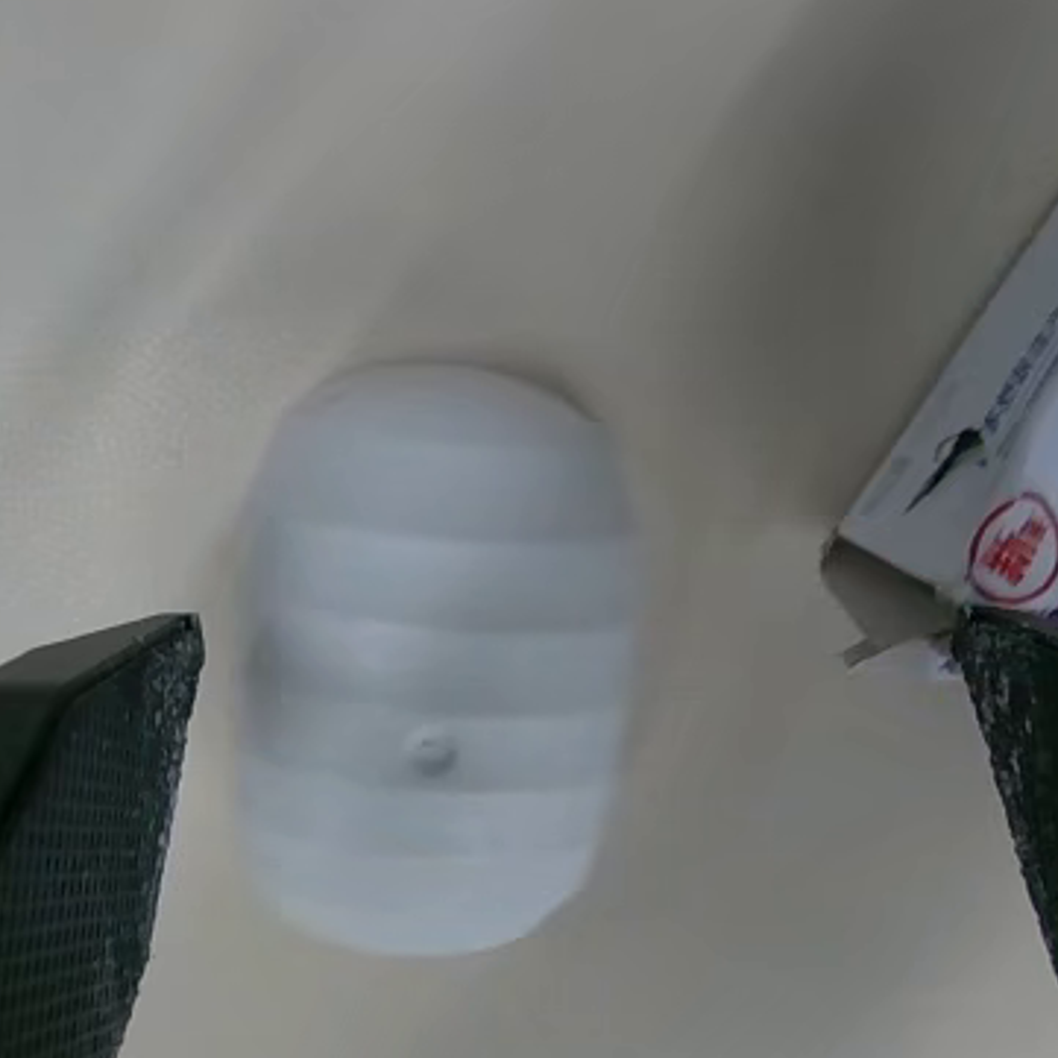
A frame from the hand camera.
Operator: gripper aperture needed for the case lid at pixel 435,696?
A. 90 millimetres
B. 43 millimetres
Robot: B
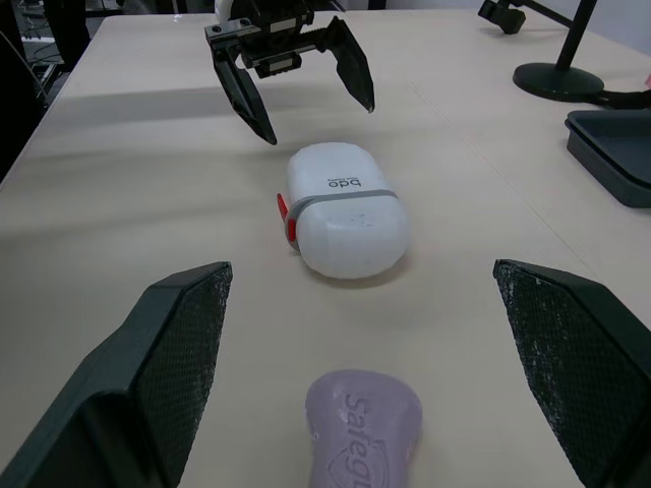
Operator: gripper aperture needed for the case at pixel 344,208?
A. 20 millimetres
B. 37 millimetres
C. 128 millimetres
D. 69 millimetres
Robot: D
